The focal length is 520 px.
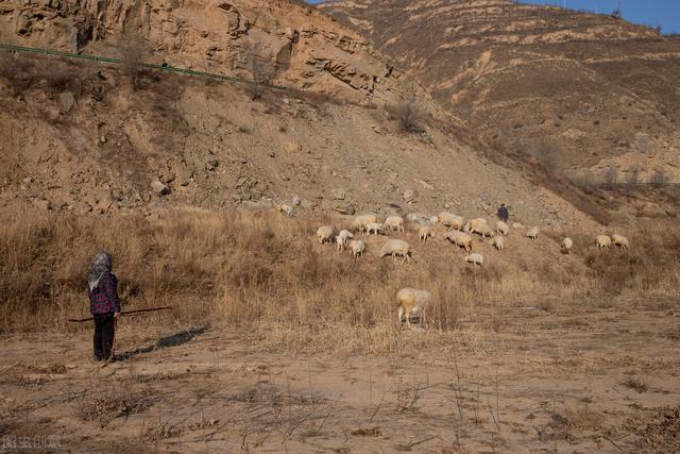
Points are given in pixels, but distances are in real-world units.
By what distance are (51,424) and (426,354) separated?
14.5 feet

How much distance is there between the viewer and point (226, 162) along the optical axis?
62.1ft

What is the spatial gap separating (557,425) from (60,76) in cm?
1893

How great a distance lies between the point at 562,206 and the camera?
27.1 meters

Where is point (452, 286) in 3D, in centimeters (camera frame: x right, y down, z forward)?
(270, 144, 1247)

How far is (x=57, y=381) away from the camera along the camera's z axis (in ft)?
19.0

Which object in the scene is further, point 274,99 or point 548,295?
point 274,99

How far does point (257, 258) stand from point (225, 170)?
6.68 meters

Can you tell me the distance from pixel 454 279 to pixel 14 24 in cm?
1912

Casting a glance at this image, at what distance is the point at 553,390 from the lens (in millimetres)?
5379

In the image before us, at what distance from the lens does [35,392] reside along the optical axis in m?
5.36

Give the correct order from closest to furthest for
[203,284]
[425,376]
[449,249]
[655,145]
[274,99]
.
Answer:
[425,376] < [203,284] < [449,249] < [274,99] < [655,145]

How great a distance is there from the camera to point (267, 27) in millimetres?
27141

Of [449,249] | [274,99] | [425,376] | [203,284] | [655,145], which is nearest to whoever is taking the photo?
[425,376]

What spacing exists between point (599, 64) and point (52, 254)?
62.2m

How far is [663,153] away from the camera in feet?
143

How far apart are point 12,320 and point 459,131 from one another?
26.5 metres

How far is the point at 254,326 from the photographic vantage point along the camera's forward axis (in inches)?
360

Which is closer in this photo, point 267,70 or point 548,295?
point 548,295

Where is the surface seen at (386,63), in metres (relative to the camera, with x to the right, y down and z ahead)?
(2.80, -9.91, 31.30)

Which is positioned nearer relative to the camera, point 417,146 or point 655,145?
point 417,146

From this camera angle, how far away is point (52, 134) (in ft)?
53.1

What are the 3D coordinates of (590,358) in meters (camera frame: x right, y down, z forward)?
(3.17, 1.67, 6.55)
